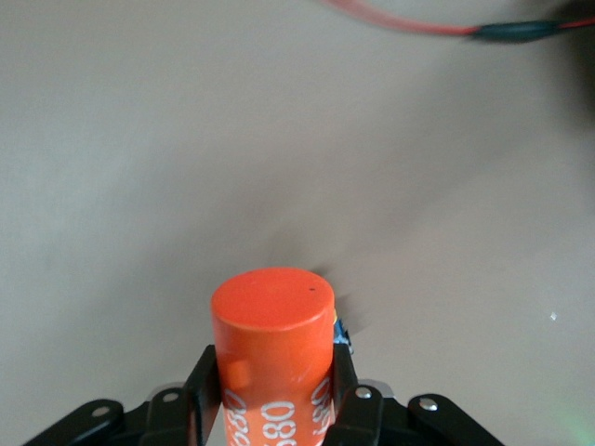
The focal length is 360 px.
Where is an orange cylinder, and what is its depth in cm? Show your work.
Position in the image: (273, 313)
Opposite edges: (217, 356), (332, 356)
Size in pixels = 332 - 217 = 115 px
True size ~ 4.3 cm
Depth = focal length * true size / size in pixels = 360 * 4.3 / 115 = 13.5 cm
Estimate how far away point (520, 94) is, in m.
0.25
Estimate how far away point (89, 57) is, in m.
0.23
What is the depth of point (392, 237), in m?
0.29
